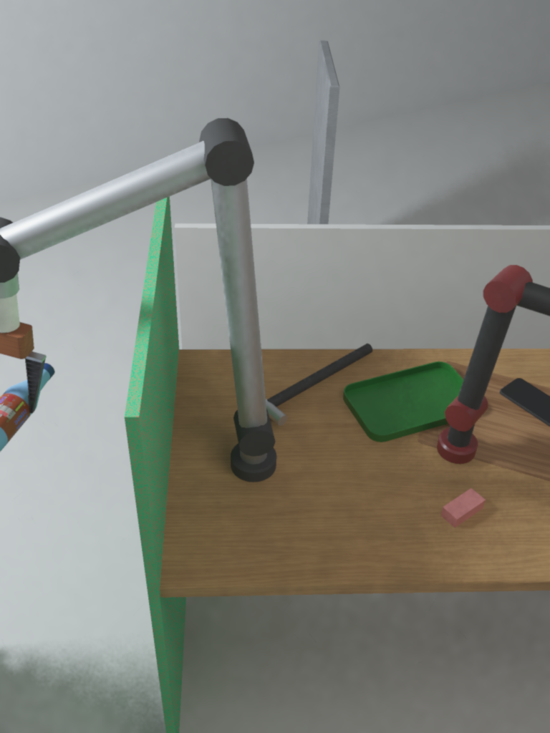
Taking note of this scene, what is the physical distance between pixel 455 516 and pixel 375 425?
285 millimetres

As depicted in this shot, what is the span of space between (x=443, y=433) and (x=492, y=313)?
34.0 cm

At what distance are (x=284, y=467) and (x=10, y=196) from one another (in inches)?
101.19

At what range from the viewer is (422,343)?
2292 mm

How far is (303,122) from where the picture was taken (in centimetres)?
418.8

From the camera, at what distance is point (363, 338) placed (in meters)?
2.272

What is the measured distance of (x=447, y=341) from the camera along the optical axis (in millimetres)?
2291

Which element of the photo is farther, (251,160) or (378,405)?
(378,405)

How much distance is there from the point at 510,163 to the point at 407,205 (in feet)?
2.432

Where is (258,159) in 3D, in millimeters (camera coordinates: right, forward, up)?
(-81, 4020, 1047)

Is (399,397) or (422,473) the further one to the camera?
(399,397)

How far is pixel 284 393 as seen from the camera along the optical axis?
172.6 cm

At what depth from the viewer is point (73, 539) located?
7.320 feet

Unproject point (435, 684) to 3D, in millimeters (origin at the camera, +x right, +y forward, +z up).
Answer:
(390, 1939, -775)

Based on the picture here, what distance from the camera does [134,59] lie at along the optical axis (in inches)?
139.42

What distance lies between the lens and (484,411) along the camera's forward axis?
156.2cm

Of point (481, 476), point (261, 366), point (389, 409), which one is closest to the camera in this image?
point (261, 366)
